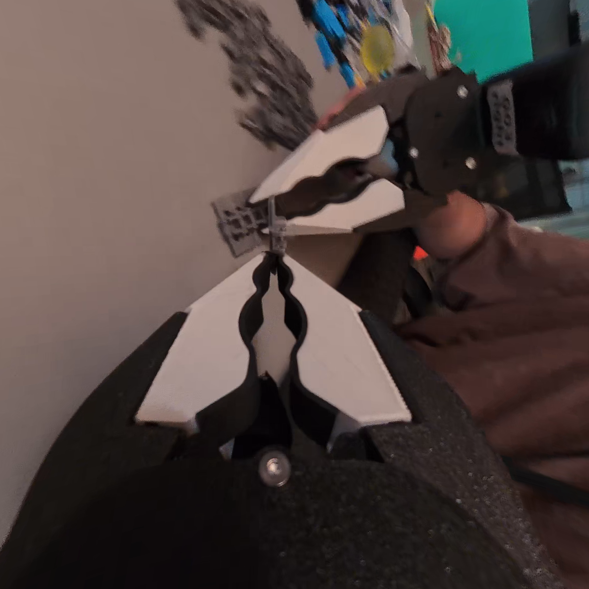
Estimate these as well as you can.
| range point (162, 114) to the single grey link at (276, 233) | 98 mm |
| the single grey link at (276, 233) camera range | 139 mm |
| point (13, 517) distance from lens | 97 mm |
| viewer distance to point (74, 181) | 118 mm |
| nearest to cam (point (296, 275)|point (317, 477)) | point (317, 477) |
